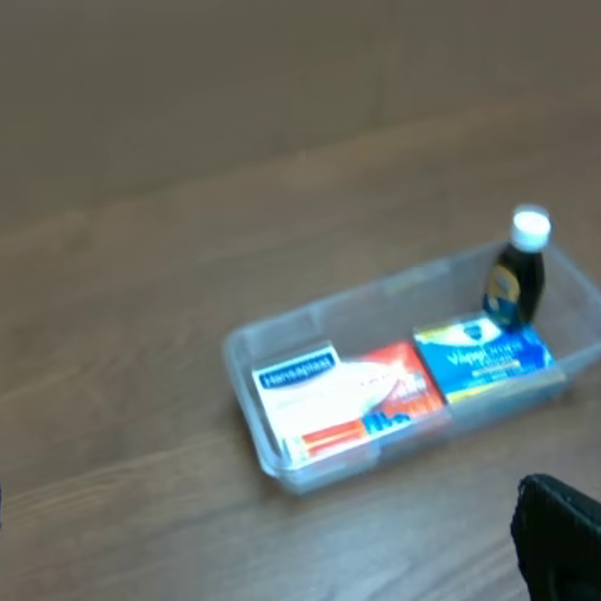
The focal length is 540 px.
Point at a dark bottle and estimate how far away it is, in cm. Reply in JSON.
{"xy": [510, 299], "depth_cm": 50.0}
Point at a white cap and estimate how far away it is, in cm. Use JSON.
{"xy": [531, 226], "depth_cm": 46.0}
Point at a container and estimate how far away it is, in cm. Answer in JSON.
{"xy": [364, 318], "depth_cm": 52.4}
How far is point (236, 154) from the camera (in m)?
0.74
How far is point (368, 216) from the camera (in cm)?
67.8
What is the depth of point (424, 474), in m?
0.48
